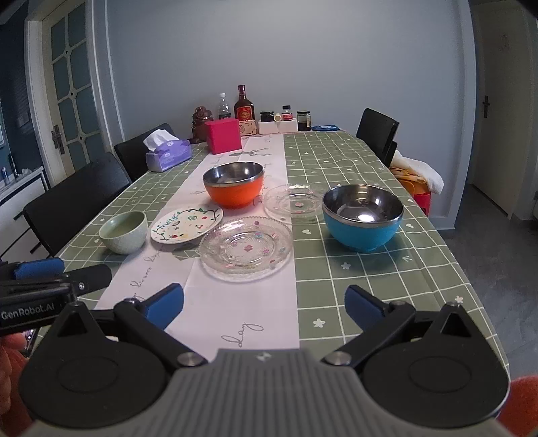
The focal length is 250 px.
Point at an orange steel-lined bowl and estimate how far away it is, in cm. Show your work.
Position in the image: (234, 188)
Endpoints: (205, 189), (263, 181)
Apparent size = √((263 − 205)² + (189 − 181)²) = 59 px
Real size ≈ 11.8 cm
Depth = focal length × real size ÷ apparent size = 250 × 11.8 ÷ 59 = 50.0 cm
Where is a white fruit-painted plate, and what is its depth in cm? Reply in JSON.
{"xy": [187, 224], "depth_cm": 48.1}
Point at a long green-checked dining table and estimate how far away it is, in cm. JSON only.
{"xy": [370, 269], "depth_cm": 33.6}
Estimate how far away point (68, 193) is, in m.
0.546
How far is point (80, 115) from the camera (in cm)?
134.2
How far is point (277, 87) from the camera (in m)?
1.125
